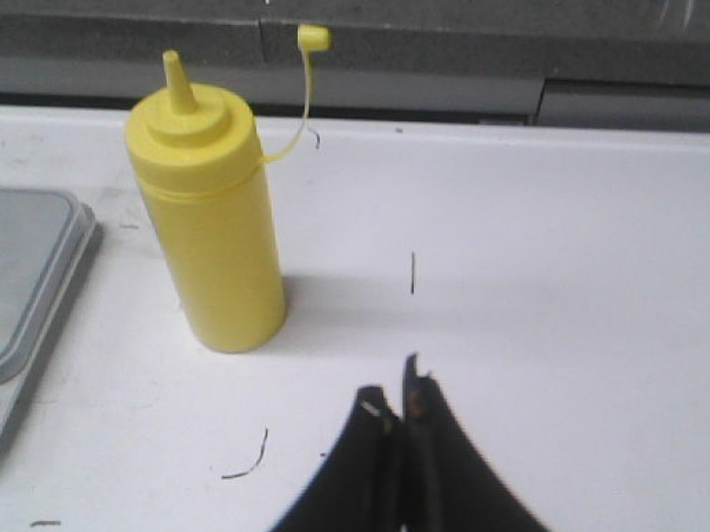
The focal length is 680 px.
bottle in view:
yes
